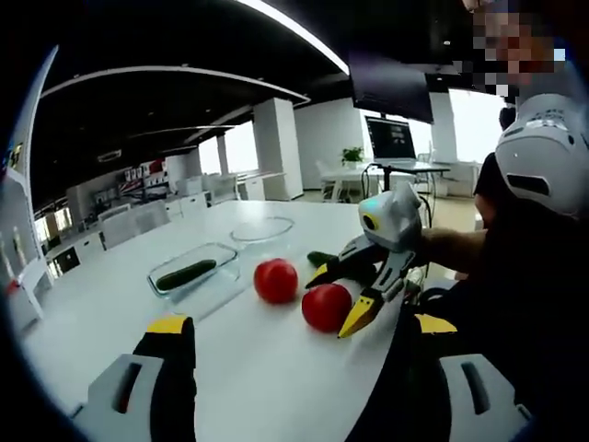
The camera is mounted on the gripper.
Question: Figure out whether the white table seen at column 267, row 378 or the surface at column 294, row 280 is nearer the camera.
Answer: the white table seen at column 267, row 378

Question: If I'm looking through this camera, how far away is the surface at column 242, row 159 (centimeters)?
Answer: 565.4 cm

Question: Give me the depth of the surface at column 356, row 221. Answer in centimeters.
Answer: 64.0 cm

